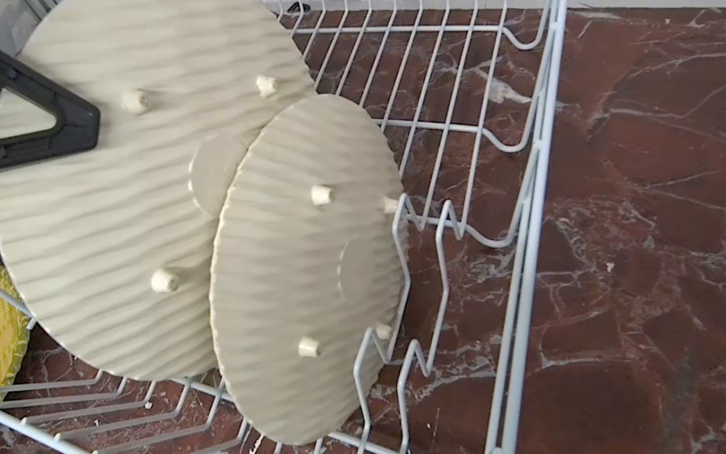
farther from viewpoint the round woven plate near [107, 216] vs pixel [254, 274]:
pixel [254, 274]
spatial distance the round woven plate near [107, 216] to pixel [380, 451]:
20.0 centimeters
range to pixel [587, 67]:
44.6 centimeters
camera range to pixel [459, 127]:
41.2 centimeters
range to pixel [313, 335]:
26.3 centimeters
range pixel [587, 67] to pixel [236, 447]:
38.8 centimeters
